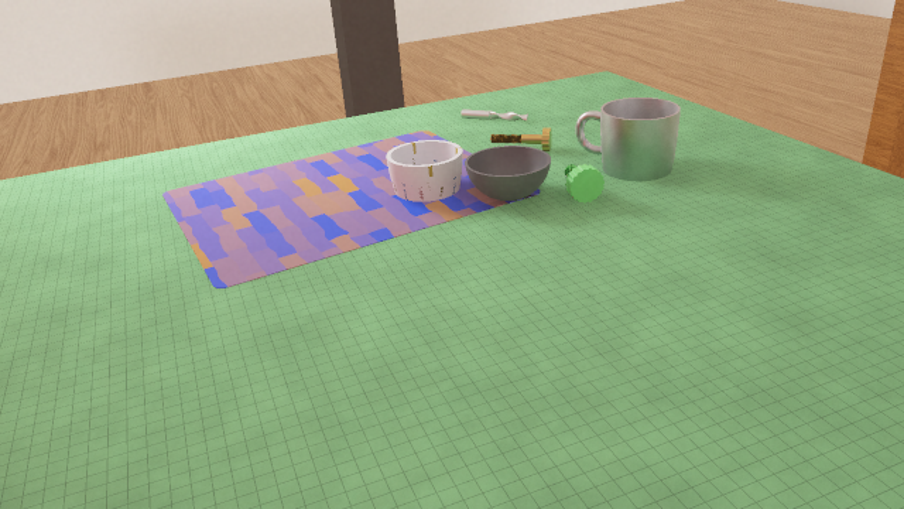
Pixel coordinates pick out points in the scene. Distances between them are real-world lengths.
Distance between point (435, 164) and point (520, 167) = 4 inches
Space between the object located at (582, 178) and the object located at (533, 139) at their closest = 4 inches
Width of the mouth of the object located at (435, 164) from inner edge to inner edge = 3 inches
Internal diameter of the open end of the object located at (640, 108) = 3 inches
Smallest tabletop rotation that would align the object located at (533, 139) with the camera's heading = 74 degrees
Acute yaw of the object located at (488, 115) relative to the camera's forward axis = 66 degrees
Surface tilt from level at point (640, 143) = 88 degrees
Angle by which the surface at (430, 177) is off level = 84 degrees
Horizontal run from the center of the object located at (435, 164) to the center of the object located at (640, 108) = 10 inches
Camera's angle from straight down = 62 degrees
